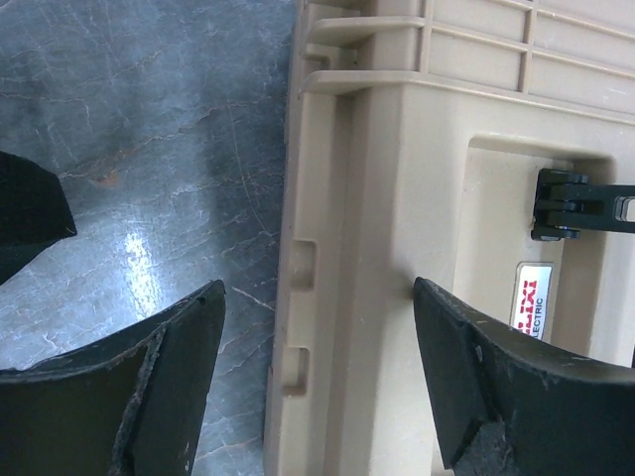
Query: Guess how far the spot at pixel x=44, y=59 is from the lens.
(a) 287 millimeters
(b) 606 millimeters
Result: a
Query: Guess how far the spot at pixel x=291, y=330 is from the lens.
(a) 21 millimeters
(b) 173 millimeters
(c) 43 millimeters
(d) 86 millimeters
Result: b
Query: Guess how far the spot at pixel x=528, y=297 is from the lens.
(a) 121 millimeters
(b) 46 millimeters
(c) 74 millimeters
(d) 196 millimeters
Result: d
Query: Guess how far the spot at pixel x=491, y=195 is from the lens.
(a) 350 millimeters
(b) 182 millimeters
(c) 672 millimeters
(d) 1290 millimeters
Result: b
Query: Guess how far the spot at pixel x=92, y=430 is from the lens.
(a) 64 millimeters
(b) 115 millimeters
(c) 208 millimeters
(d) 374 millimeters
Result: a
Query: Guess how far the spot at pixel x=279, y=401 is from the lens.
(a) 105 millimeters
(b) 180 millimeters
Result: b
